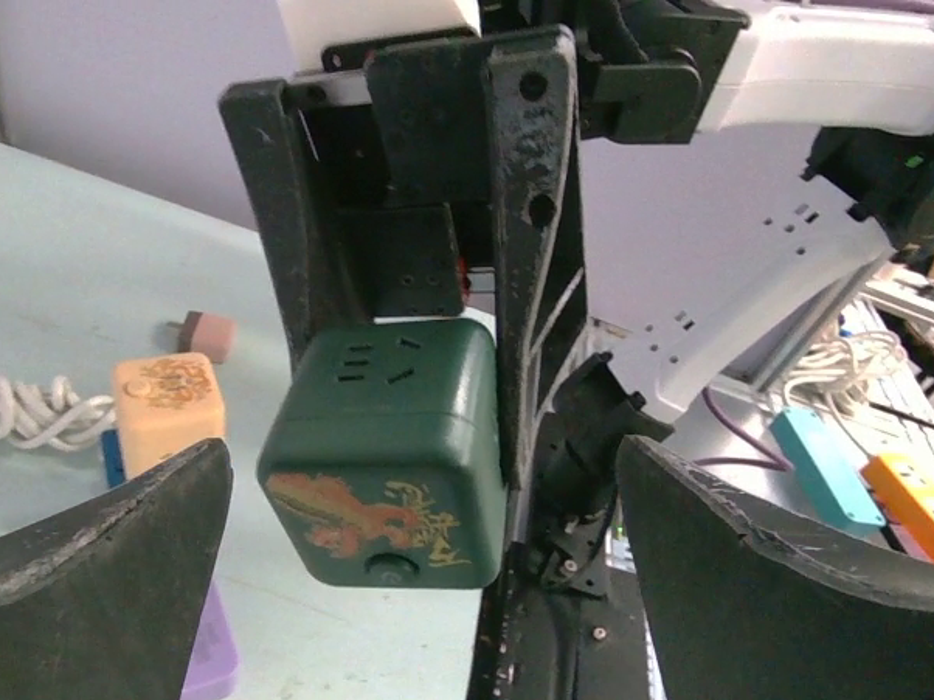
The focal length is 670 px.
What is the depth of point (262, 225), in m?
0.21
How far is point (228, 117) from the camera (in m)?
0.20
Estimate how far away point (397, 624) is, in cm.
48.7
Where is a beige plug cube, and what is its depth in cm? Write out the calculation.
Pixel: (166, 387)
Edges: (116, 421), (221, 400)
Size in the image = sqrt((221 - 116)**2 + (421 - 400)**2) = 107 px
Physical size ~ 5.7 cm
Depth = focal length * physical size / size in the image = 670 * 5.7 / 107 = 35.7 cm
